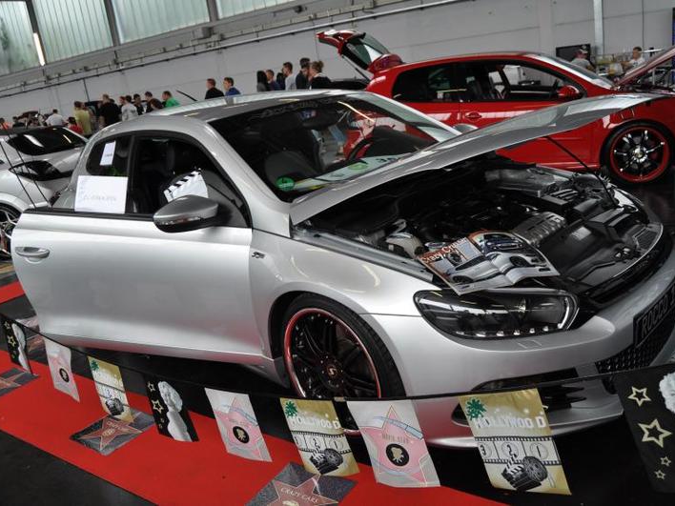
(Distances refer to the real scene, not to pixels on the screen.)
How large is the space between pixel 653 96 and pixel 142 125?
234 cm

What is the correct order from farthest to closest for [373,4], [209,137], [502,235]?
1. [373,4]
2. [209,137]
3. [502,235]

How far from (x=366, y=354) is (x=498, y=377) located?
47cm

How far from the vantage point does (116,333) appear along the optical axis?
323 centimetres

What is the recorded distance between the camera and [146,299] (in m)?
3.00

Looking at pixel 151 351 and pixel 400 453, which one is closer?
pixel 400 453

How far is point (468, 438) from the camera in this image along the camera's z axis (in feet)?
7.00

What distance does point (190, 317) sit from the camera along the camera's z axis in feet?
9.41

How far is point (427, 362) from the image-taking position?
2.09 metres

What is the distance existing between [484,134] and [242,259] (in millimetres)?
1067

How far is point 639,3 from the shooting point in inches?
503

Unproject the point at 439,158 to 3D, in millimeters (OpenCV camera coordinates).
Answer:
(363, -334, 2262)

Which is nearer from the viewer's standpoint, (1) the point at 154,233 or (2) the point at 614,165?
(1) the point at 154,233

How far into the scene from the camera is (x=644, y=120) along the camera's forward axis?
5.92 metres

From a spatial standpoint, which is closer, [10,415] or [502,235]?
[502,235]

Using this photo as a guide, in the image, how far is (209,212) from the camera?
2.63 metres

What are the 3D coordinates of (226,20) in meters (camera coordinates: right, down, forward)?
(-3.44, -7.20, 19.84)

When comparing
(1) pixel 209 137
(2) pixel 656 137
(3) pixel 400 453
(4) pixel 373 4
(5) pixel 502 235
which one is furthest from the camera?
(4) pixel 373 4

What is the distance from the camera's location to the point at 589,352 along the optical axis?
2022 millimetres

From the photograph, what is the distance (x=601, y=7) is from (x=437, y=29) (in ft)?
12.5

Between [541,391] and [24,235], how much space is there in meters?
2.84

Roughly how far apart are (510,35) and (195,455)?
13.8 m

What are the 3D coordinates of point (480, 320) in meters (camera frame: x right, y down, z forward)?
(0.47, 0.22, 2.08)
